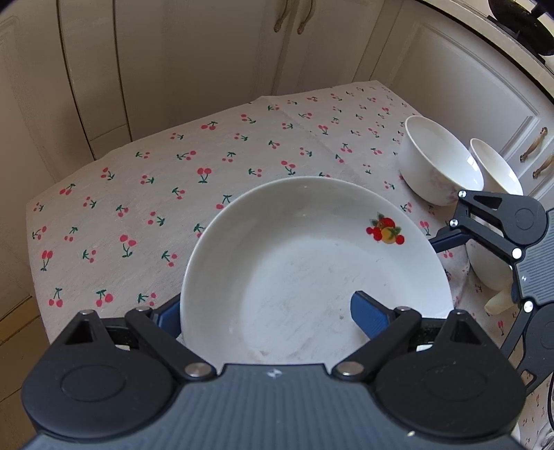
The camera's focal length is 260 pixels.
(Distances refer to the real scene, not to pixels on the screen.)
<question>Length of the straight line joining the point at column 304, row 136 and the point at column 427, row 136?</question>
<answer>0.154 m</answer>
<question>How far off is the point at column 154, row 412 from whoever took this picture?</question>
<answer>0.038 m</answer>
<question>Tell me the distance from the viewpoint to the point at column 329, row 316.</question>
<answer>0.166 m</answer>
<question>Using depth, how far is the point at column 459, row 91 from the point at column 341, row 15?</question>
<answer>0.404 m</answer>
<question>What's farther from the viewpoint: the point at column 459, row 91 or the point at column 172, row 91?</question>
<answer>the point at column 459, row 91</answer>
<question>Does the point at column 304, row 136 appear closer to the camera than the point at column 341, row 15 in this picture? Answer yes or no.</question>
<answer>yes</answer>
